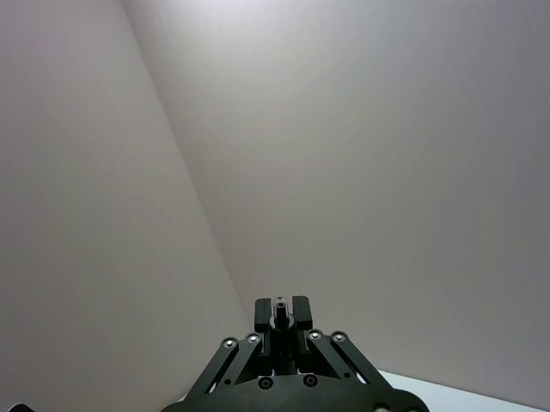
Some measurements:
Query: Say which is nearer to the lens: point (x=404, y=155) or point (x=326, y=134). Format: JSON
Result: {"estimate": "point (x=404, y=155)"}
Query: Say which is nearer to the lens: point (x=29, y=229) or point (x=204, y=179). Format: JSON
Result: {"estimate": "point (x=29, y=229)"}
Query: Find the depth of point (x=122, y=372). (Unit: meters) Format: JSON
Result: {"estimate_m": 0.689}
